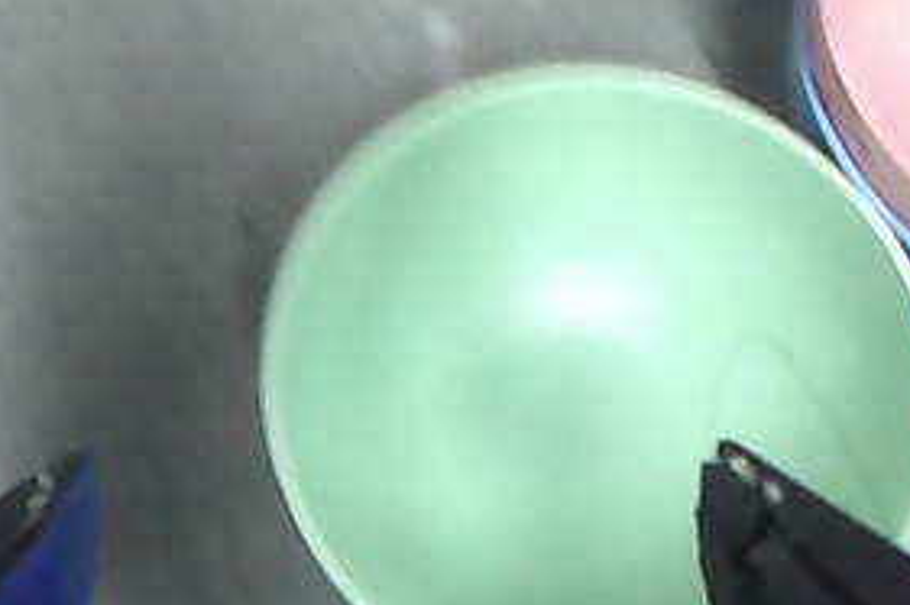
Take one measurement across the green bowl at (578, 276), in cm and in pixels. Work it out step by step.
Actual size ~ 14.9 cm
Opposite edges: (347, 594), (840, 179)
Size in pixels = sqrt((840 - 347)**2 + (594 - 179)**2) = 644 px
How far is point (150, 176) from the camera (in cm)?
43.2
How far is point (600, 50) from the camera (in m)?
0.45
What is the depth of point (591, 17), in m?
0.45
